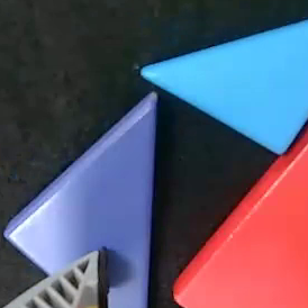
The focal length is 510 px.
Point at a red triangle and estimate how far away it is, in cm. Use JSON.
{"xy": [300, 253], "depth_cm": 11.6}
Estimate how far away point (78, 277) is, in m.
0.108
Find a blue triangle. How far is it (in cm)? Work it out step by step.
Pixel: (266, 79)
Edges: (258, 34), (290, 144)
Size in the image = sqrt((290 - 258)^2 + (144 - 34)^2) = 115 px
Actual size: about 2.4 cm
Distance from the camera = focal length * actual size / size in the image = 510 * 2.4 / 115 = 10.6 cm
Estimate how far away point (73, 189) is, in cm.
11.5
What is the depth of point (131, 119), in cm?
10.9
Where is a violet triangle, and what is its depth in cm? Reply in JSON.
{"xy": [103, 219], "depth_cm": 11.8}
